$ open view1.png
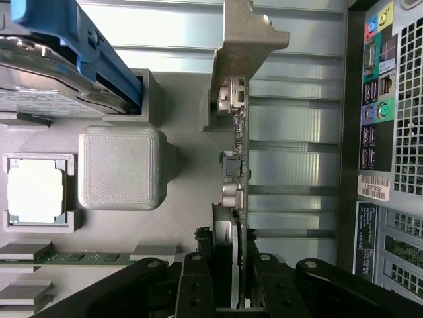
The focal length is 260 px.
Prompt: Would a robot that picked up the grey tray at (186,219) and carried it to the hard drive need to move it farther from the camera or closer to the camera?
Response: closer

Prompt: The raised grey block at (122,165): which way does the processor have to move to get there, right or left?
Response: right

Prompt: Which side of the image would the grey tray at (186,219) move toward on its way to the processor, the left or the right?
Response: left

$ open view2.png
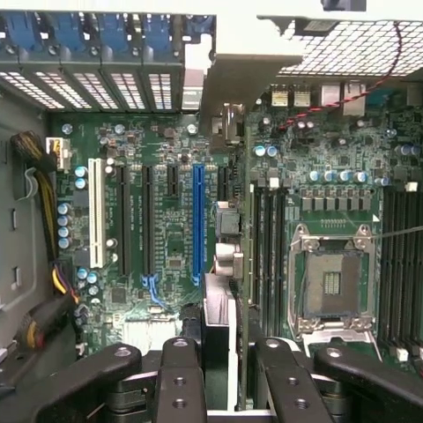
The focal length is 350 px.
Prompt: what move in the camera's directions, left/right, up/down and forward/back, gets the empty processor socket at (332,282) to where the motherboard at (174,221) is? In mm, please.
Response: left by 135 millimeters / up by 53 millimeters / back by 12 millimeters

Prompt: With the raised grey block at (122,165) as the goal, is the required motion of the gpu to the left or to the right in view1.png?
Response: left

